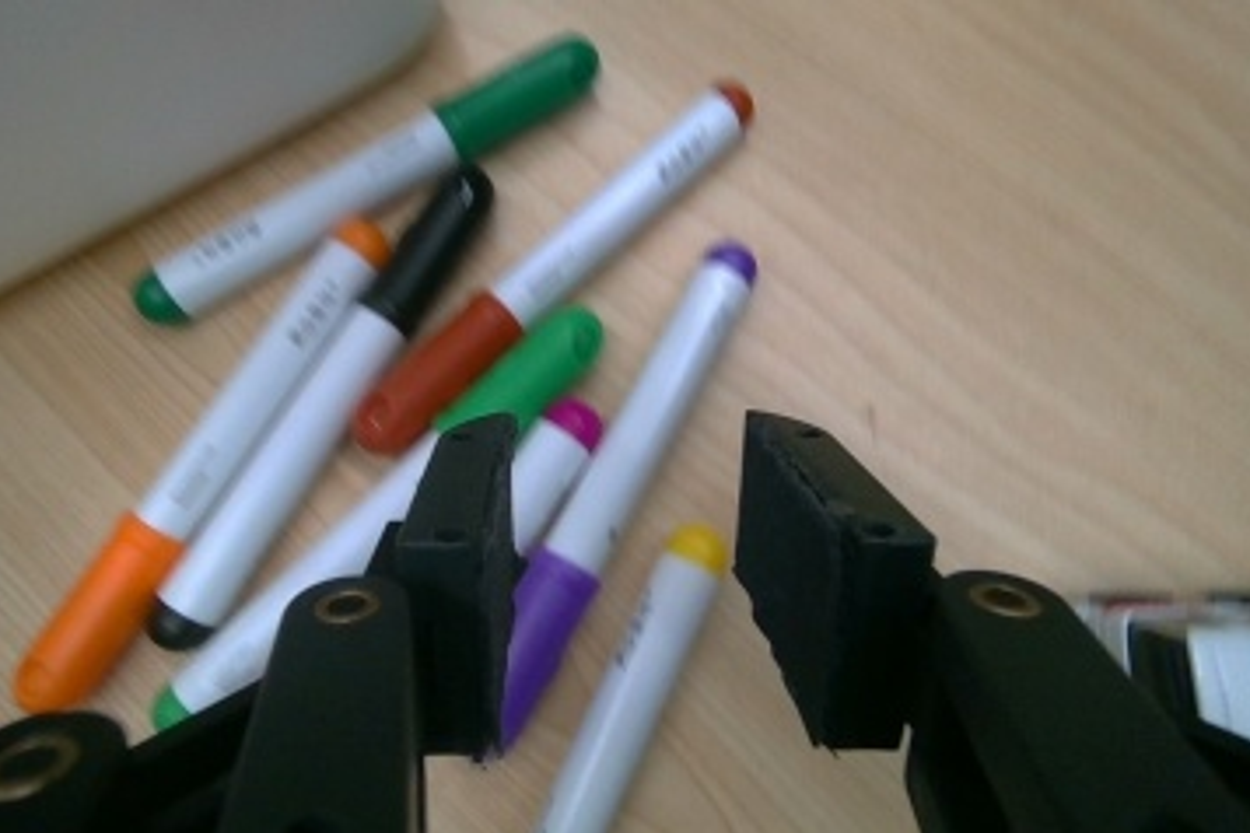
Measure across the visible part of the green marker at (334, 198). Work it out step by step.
Actual size ≈ 13.3 cm
Edges: (138, 309), (596, 53)
Size in the image = √((596 - 138)² + (309 - 53)²) = 525 px
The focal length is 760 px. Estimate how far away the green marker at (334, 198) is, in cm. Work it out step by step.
Distance = focal length × actual size / size in the image = 760 × 13.3 / 525 = 19.3 cm
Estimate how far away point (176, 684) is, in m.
0.164
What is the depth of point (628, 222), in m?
0.191
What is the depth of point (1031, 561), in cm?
18.3
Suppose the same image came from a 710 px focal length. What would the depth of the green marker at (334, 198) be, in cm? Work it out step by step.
Distance = focal length × actual size / size in the image = 710 × 13.3 / 525 = 18.0 cm
